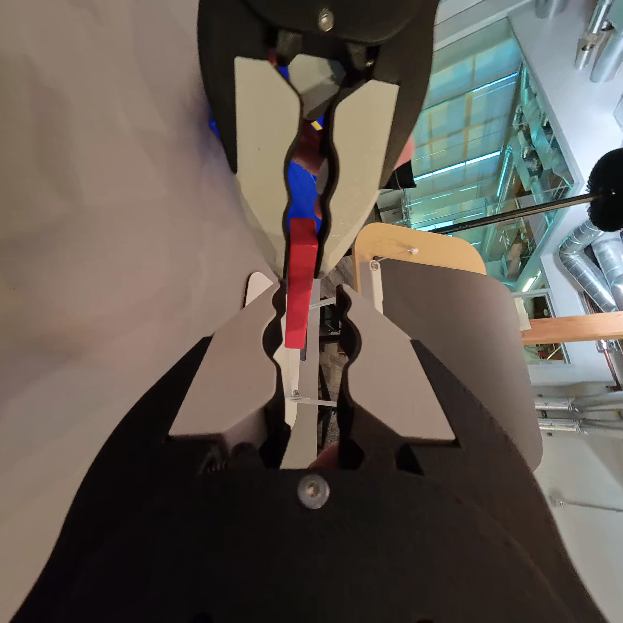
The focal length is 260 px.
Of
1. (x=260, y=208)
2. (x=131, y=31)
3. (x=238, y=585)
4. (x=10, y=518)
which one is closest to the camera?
(x=238, y=585)

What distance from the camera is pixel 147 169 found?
255 mm

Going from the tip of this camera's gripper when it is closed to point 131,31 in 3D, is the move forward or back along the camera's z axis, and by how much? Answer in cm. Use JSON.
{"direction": "forward", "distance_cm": 10.6}

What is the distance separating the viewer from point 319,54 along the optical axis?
0.371 feet

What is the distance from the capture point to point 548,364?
3128 millimetres

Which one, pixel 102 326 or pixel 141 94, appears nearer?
pixel 102 326

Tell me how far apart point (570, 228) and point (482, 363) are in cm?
390.6

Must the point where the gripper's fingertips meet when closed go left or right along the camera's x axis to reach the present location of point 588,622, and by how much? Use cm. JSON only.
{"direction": "right", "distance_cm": 4.0}

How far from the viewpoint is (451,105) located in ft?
14.940

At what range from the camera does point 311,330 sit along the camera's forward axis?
1.827 feet

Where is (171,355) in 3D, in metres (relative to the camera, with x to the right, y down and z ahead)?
(-0.136, 0.042, 0.254)

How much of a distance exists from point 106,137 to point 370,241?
11.35 inches

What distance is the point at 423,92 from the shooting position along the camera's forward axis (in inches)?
4.43

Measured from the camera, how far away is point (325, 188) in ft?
0.446

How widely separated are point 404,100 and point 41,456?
0.925 feet

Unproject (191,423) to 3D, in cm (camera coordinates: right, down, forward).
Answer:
(-3.0, 2.8, 6.5)

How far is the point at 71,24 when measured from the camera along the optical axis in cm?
21.0

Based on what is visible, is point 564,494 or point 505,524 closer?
point 505,524

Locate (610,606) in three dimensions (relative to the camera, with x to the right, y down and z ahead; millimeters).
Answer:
(3113, 3069, 2721)

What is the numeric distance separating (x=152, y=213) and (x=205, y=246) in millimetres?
67

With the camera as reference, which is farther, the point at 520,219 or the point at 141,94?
the point at 520,219

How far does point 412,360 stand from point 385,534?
0.164 ft

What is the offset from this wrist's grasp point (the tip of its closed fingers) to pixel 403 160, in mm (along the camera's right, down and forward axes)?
(55, -77, 5)

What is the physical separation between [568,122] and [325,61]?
4.087 m

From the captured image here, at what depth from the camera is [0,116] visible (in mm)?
166

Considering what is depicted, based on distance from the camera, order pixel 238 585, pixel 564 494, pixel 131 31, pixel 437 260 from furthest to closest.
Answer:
pixel 564 494
pixel 437 260
pixel 131 31
pixel 238 585

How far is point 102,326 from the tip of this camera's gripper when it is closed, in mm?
173
